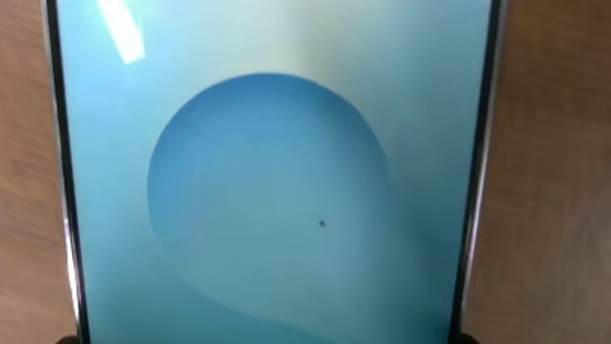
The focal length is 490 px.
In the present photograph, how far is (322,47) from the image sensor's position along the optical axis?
72 mm

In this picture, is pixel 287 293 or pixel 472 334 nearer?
pixel 287 293

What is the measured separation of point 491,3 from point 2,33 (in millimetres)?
81

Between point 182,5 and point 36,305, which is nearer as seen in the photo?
point 182,5

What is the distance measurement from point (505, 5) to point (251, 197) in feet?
0.159

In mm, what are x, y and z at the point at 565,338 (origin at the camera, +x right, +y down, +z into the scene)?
(53, 34, 102)

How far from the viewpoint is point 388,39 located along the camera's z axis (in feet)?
0.238

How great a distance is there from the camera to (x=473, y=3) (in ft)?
0.243

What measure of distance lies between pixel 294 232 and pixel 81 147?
0.116ft

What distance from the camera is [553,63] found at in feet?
0.292

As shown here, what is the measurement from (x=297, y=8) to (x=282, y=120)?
0.016 m

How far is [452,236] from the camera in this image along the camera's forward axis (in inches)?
3.21

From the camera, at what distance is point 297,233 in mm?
76

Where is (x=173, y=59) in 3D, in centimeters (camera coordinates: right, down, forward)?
(-1.9, -1.6, 7.0)

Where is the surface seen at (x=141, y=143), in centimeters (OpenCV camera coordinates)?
(-2.5, -0.4, 7.2)

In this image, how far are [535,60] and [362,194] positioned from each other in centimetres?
4.1

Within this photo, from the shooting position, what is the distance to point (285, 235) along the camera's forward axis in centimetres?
7.6

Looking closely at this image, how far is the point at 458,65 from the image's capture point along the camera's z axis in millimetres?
75

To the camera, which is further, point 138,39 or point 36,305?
point 36,305

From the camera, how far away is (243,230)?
76mm

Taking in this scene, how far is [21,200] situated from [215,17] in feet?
0.176
